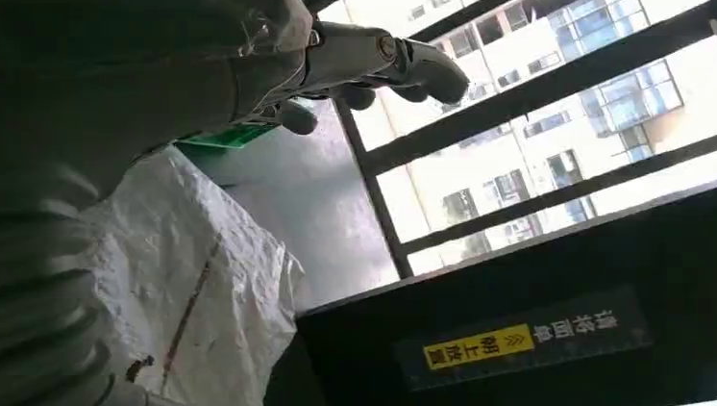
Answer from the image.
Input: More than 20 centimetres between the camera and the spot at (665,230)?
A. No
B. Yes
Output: B.
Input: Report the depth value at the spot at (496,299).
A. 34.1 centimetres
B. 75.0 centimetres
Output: A.
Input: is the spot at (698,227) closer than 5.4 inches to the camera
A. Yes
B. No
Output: B.
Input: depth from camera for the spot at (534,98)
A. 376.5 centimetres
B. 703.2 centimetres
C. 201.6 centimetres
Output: C.
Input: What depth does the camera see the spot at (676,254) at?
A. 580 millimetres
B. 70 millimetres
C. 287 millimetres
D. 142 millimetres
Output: C.
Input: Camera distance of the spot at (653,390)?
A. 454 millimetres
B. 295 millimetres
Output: B.
